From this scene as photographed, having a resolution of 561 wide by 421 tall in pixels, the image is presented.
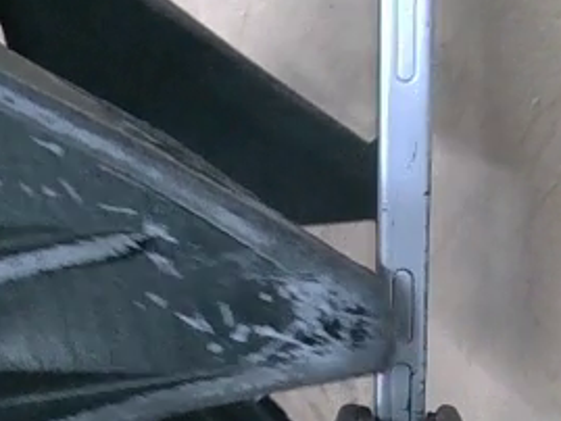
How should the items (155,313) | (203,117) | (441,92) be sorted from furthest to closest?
(441,92) → (203,117) → (155,313)

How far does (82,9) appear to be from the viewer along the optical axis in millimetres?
202

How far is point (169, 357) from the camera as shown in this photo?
119 millimetres

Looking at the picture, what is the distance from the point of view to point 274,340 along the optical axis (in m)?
0.117

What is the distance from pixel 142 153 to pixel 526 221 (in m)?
0.122

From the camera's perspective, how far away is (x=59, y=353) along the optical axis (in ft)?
0.397

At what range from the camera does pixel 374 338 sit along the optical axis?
0.116m

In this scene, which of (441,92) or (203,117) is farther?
(441,92)

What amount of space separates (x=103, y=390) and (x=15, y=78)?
40 millimetres

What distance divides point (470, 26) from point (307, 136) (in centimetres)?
4.9

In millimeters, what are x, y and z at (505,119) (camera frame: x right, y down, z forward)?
(53, -21, 210)

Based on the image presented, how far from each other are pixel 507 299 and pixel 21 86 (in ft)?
0.461

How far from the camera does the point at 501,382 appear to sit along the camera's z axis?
0.222 meters

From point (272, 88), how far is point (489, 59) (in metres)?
0.052

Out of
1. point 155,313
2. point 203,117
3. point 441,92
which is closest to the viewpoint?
point 155,313

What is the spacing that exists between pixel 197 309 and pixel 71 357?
0.018m

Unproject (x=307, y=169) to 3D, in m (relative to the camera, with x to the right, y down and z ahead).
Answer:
(0.007, -0.009, 0.204)

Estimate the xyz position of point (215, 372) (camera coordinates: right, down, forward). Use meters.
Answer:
(-0.008, 0.021, 0.119)

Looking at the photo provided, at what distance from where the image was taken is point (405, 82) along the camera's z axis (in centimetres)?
12.6

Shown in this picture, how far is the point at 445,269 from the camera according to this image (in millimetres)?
233

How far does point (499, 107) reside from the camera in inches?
8.31
